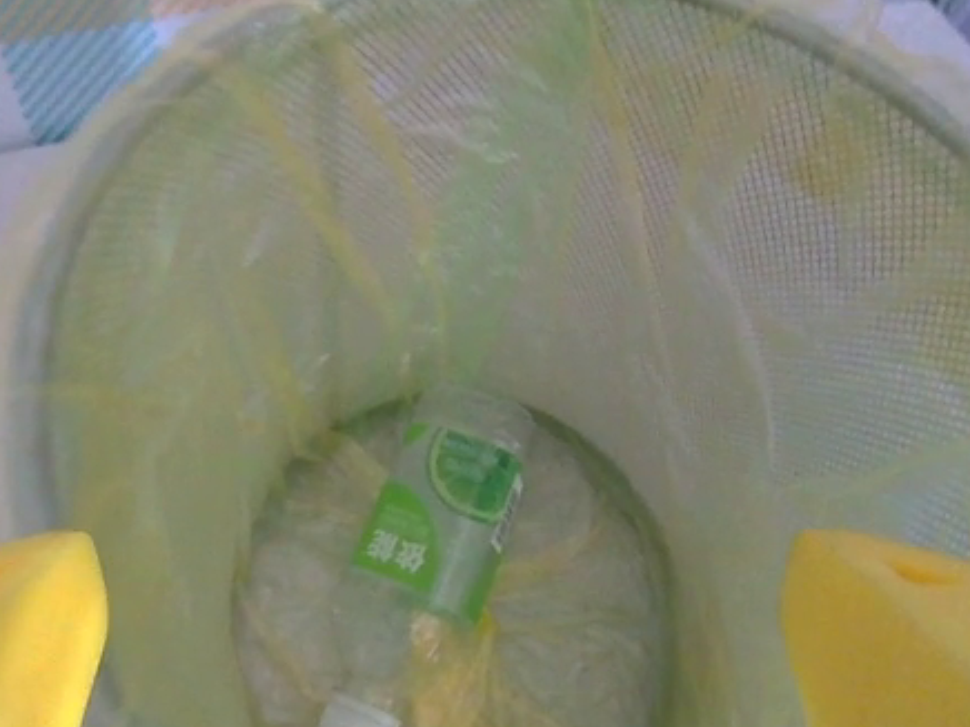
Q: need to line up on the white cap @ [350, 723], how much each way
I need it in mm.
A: 36 millimetres to the left, 274 millimetres down
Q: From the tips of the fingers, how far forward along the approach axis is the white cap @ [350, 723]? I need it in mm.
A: 177 millimetres
